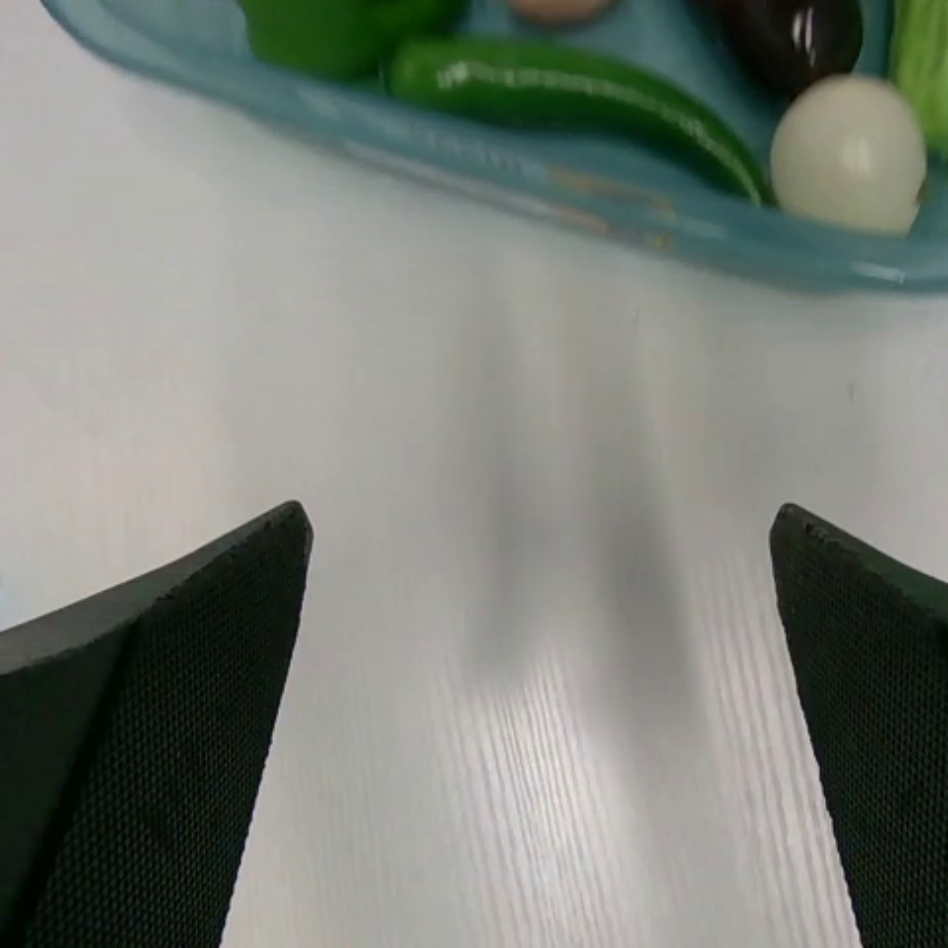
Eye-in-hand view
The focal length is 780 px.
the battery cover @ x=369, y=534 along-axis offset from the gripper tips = not visible
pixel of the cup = not visible
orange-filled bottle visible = no
